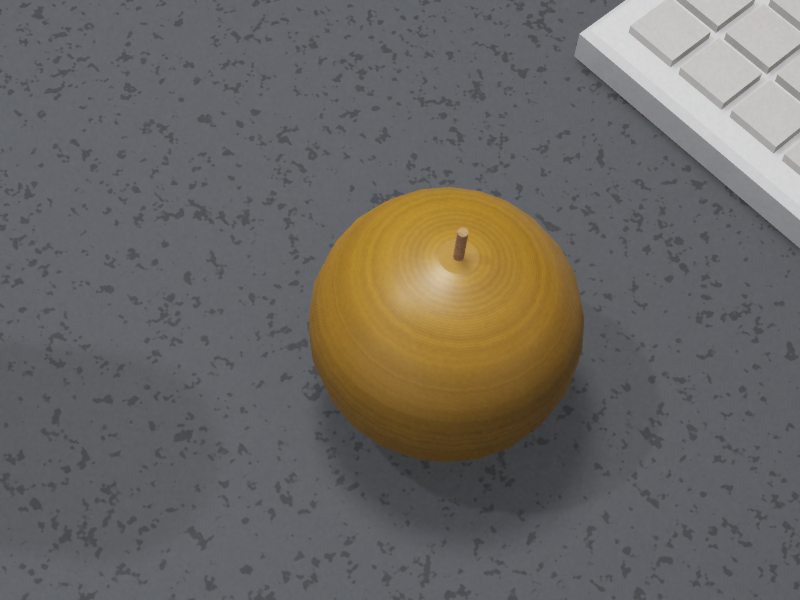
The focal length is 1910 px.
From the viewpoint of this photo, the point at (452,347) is 42.7 cm away.
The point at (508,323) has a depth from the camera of 43.0 cm.
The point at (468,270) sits 43.1 cm from the camera.
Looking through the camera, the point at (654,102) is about 52.4 cm away.
